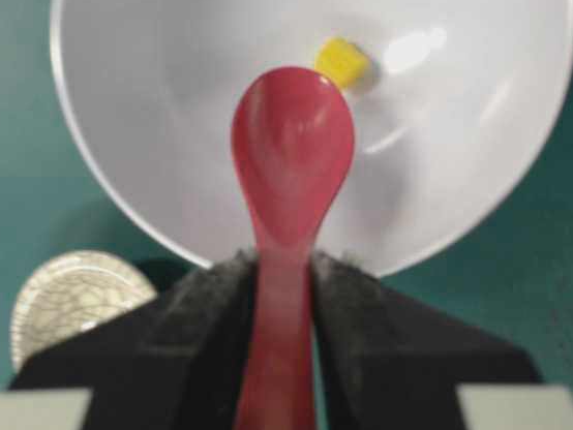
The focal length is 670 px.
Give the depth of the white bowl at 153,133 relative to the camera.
22.3 cm
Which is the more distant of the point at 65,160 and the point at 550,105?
the point at 65,160
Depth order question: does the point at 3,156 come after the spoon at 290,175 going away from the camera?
yes
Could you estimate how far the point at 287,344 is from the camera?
15.7 cm
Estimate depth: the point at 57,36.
20.1 cm
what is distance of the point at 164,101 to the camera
23.1 cm
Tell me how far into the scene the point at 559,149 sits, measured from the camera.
24.9 cm
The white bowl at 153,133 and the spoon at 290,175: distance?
6.2 cm
